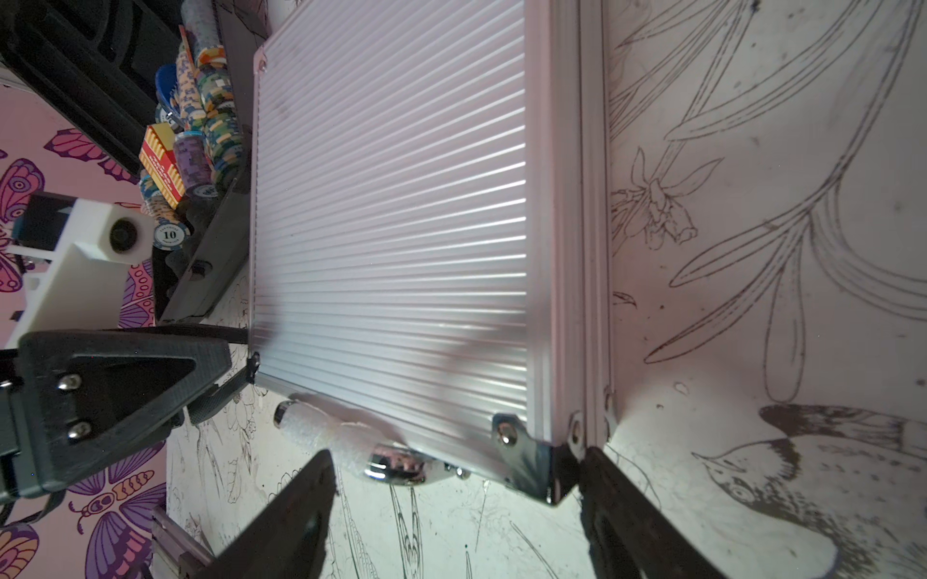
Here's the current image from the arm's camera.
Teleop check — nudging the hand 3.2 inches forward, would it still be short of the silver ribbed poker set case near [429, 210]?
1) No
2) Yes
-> 1) No
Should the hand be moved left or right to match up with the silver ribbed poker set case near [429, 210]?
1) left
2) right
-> 1) left
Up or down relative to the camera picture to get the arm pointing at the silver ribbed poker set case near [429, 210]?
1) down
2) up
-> 2) up
